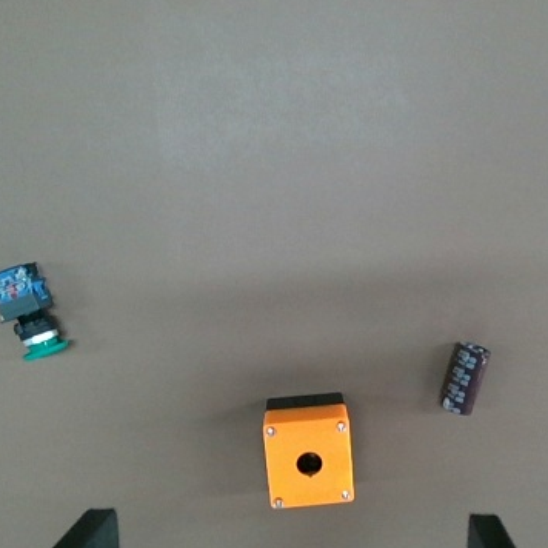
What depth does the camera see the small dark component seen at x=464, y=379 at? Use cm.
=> approx. 53.6 cm
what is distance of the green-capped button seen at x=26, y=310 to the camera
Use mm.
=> approx. 489 mm
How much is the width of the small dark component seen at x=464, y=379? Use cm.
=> approx. 3.4 cm
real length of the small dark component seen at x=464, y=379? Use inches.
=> approx. 2.6 in
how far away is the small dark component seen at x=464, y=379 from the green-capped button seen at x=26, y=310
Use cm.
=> approx. 37.8 cm
